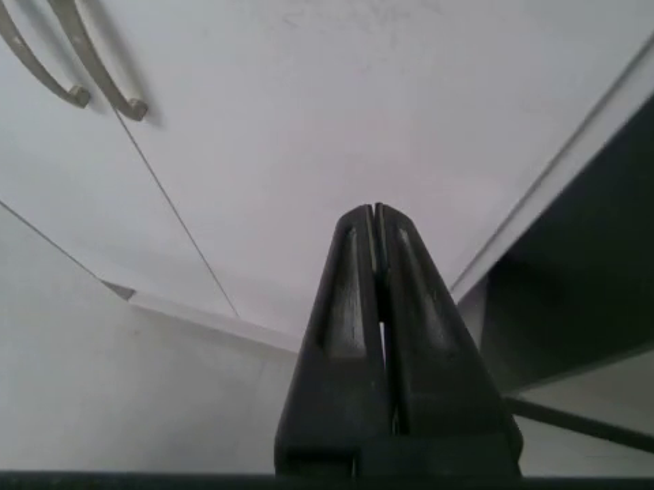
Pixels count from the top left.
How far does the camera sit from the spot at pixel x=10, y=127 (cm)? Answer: 42.6 cm
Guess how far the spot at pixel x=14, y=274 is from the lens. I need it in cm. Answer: 91.8 cm
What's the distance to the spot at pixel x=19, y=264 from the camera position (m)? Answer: 0.927 m
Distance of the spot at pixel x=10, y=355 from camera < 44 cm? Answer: No
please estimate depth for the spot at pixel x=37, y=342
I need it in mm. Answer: 851 mm
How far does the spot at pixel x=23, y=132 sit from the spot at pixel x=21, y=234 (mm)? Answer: 648 mm
